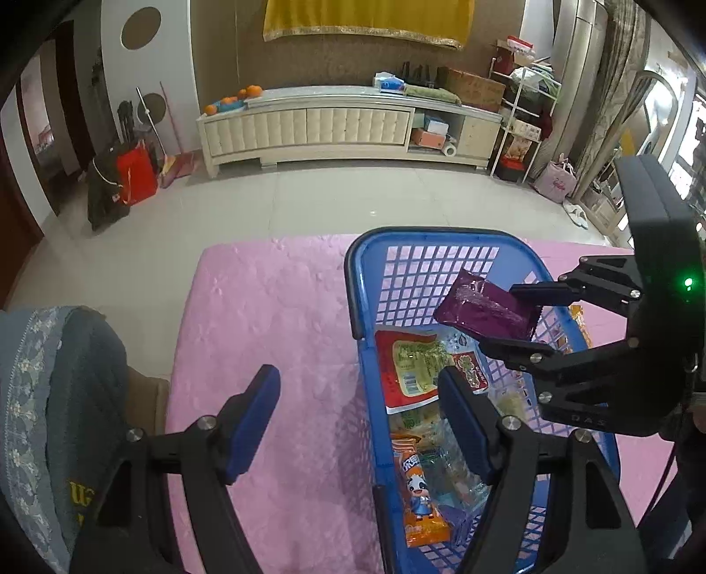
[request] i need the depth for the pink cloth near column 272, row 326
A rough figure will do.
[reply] around 11 inches
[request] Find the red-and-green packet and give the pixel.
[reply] column 409, row 366
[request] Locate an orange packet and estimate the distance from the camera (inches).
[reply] column 420, row 499, 6 inches
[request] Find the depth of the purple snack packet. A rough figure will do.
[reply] around 7 inches
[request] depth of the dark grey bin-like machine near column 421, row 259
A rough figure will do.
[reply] I can't spot any dark grey bin-like machine.
